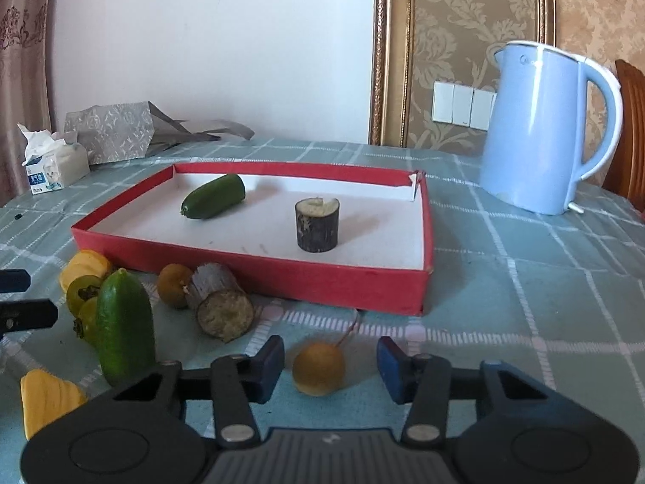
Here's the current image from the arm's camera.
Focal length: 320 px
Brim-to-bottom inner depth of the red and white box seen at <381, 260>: 0.033 meters
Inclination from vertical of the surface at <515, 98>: 5 deg
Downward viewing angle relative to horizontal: 30 deg
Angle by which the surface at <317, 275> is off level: 84 deg
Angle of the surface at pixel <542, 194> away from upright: 10 deg
